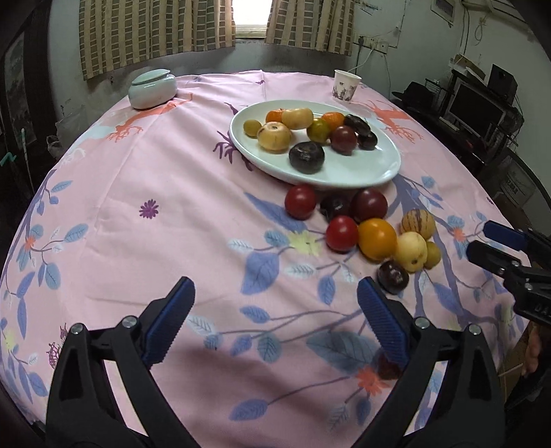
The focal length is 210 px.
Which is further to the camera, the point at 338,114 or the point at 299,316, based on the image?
the point at 338,114

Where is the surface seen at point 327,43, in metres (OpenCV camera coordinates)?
(0.262, -0.895, 0.753)

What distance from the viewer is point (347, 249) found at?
18.5 cm

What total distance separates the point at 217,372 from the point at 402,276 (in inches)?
6.43

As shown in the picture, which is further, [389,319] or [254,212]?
[254,212]

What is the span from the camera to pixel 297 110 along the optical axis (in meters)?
0.261

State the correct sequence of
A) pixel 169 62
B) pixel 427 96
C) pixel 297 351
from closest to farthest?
pixel 297 351, pixel 169 62, pixel 427 96

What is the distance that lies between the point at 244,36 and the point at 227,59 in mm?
162

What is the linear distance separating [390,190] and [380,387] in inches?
9.42

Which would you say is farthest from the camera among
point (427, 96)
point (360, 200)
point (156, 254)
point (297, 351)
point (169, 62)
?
point (427, 96)

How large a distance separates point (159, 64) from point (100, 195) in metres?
1.095

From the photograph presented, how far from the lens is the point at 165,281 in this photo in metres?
0.159

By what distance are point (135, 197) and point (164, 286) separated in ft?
0.423

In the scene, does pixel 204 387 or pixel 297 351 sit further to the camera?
pixel 297 351

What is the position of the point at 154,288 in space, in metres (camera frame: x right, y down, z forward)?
(-0.101, 0.055, 0.153)

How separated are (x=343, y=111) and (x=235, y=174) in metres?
0.259

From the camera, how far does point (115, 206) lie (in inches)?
8.01

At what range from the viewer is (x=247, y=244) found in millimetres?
189

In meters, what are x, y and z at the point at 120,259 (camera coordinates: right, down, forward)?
(-0.150, 0.035, 0.164)

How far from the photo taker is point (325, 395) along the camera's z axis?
0.347 feet

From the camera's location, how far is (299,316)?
15.1 centimetres

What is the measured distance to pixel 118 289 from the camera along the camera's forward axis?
145mm

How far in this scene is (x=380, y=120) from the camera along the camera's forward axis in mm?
408
